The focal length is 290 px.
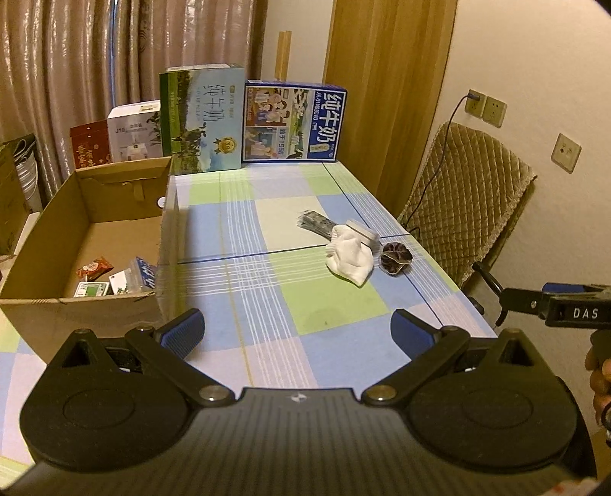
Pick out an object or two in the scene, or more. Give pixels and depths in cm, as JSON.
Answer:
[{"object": "cardboard box", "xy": [92, 237], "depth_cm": 45.8}, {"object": "checked tablecloth", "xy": [267, 229], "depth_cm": 54.7}]

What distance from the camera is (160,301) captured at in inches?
9.94

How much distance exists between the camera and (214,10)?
1.089m

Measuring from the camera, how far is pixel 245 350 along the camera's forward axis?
1.116 feet

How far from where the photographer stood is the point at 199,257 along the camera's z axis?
0.467 meters

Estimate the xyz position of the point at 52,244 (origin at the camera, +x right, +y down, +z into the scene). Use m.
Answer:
(-0.388, 0.005, 0.326)

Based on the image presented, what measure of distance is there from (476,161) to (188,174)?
2.902 ft

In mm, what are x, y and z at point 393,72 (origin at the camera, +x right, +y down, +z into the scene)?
(321, -574, 806)

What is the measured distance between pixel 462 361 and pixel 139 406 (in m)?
0.095

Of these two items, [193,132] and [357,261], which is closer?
[357,261]

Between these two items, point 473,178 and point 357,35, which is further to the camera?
point 473,178

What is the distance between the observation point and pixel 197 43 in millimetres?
1149

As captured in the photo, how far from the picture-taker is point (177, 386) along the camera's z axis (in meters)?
0.061

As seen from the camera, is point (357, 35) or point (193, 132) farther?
point (357, 35)

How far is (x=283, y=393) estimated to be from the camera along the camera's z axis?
0.198 ft

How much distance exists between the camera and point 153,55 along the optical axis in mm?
1106

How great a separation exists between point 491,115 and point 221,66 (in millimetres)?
847

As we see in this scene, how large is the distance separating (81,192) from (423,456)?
62.1cm
